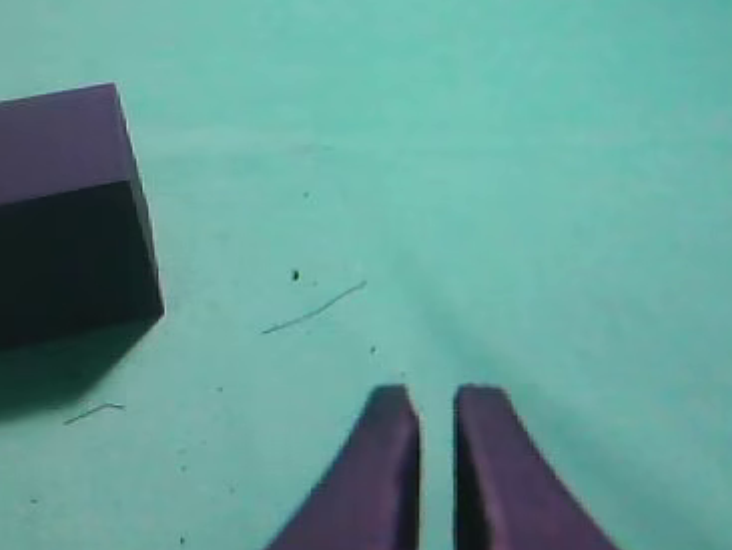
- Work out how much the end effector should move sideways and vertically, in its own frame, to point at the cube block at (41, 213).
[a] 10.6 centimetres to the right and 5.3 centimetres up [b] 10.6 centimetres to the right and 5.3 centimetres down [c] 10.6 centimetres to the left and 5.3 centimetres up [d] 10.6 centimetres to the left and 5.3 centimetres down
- d
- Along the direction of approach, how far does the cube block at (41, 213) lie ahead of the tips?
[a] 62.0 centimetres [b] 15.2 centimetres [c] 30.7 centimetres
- b
